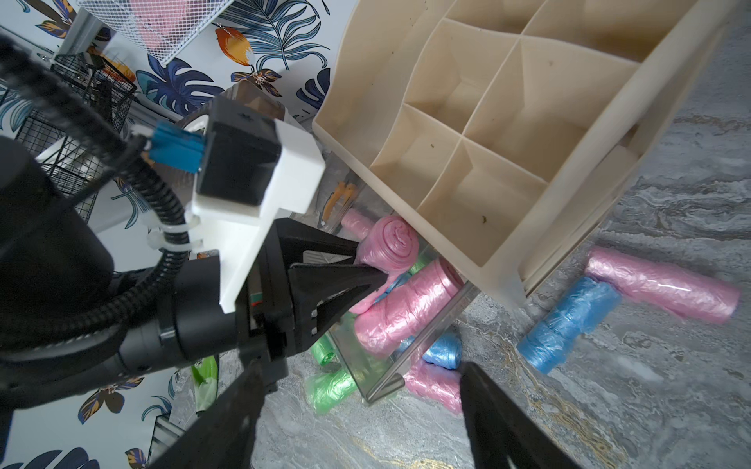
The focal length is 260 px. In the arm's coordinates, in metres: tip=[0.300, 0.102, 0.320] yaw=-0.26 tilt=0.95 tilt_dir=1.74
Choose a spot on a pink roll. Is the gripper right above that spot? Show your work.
Pink roll: pixel (663, 277)
Where the gripper would land: (485, 351)
Error right in the picture ≈ 0.178 m
Error up in the picture ≈ 0.068 m
Picture right, in the arm's axes = (cos(yaw), sin(yaw)) = (cos(-0.26), sin(-0.26)) = (0.966, -0.257)
Picture up, in the arm's axes = (-sin(yaw), cos(yaw)) = (0.257, 0.966)
Move = error right × picture right + error up × picture up = 0.178 × (0.966, -0.257) + 0.068 × (0.257, 0.966) = (0.189, 0.020) m
New position = tip + move = (0.300, 0.102) + (0.189, 0.020) = (0.489, 0.122) m
Distance to move = √(0.189² + 0.020²) = 0.190 m
Lined up (within 0.02 m)? 0.190 ≥ 0.02, so no
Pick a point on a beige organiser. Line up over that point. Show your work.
Beige organiser: pixel (496, 110)
Where the gripper would land: (485, 351)
Error right in the picture ≈ 0.060 m
Error up in the picture ≈ 0.132 m
Picture right, in the arm's axes = (cos(yaw), sin(yaw)) = (cos(-0.26), sin(-0.26)) = (0.966, -0.257)
Picture up, in the arm's axes = (-sin(yaw), cos(yaw)) = (0.257, 0.966)
Move = error right × picture right + error up × picture up = 0.060 × (0.966, -0.257) + 0.132 × (0.257, 0.966) = (0.092, 0.112) m
New position = tip + move = (0.300, 0.102) + (0.092, 0.112) = (0.392, 0.214) m
Distance to move = √(0.092² + 0.112²) = 0.145 m
Already lined up (within 0.02 m)? 0.145 ≥ 0.02, so no
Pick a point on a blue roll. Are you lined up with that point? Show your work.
Blue roll: pixel (590, 298)
Where the gripper would land: (485, 351)
Error right in the picture ≈ 0.117 m
Error up in the picture ≈ 0.052 m
Picture right, in the arm's axes = (cos(yaw), sin(yaw)) = (cos(-0.26), sin(-0.26)) = (0.966, -0.257)
Picture up, in the arm's axes = (-sin(yaw), cos(yaw)) = (0.257, 0.966)
Move = error right × picture right + error up × picture up = 0.117 × (0.966, -0.257) + 0.052 × (0.257, 0.966) = (0.126, 0.020) m
New position = tip + move = (0.300, 0.102) + (0.126, 0.020) = (0.426, 0.122) m
Distance to move = √(0.126² + 0.020²) = 0.128 m
Lined up (within 0.02 m)? 0.128 ≥ 0.02, so no
